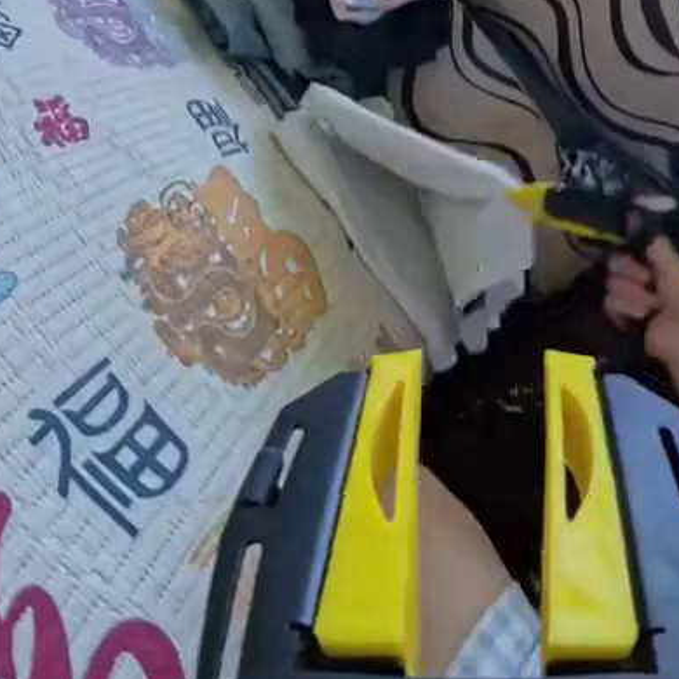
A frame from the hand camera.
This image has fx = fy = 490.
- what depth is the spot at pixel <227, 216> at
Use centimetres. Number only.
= 45.4
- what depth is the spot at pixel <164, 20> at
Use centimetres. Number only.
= 50.0
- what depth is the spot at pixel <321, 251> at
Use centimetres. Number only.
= 52.9
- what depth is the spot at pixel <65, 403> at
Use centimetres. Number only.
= 28.7
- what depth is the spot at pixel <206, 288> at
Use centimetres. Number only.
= 40.3
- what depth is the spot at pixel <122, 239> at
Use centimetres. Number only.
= 36.5
